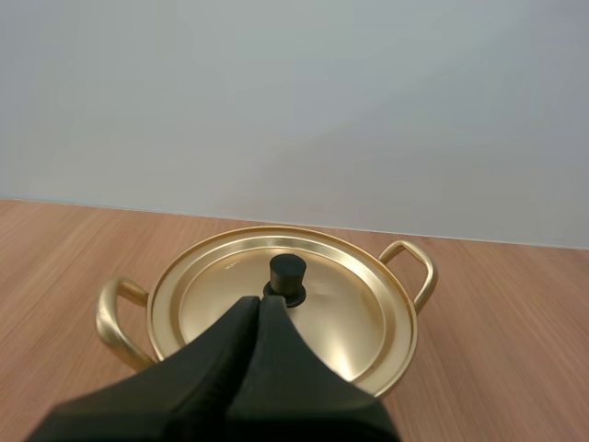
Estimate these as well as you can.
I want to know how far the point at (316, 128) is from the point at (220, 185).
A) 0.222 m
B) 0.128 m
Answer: B
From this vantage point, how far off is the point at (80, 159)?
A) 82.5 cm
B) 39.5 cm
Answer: B
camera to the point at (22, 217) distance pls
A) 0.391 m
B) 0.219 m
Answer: A
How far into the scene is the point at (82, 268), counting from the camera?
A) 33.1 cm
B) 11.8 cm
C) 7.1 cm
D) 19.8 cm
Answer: A
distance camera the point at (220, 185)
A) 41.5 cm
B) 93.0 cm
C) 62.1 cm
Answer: A
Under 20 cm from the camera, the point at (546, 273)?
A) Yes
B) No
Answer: B
